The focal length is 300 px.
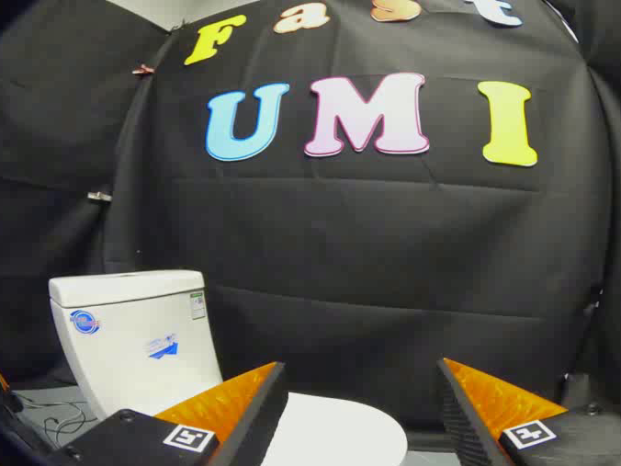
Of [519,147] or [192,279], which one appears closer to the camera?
[192,279]

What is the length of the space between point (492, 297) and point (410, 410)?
456 mm

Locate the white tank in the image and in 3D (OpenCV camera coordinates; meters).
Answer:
(135,338), at (-0.332, 0.213, 0.455)

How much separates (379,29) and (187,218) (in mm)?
1057

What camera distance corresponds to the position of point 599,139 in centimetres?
58.2

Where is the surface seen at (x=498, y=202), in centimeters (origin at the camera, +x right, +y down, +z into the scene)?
(50.0, -9.9, 69.5)

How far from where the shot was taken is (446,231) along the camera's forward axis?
73.3 cm

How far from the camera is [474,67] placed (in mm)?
747

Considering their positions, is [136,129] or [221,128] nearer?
[221,128]

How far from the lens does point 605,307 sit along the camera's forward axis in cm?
52.0

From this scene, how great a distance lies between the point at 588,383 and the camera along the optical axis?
1.566 ft

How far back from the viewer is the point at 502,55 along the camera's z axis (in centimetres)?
71.5

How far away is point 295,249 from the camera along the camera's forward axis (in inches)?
33.87

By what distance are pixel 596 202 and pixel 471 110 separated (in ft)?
1.67

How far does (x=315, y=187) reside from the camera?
2.829ft

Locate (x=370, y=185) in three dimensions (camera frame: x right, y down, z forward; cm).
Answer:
(16.3, -15.3, 81.2)

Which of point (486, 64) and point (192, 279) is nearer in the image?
point (192, 279)

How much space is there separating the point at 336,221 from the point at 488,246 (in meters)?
0.42
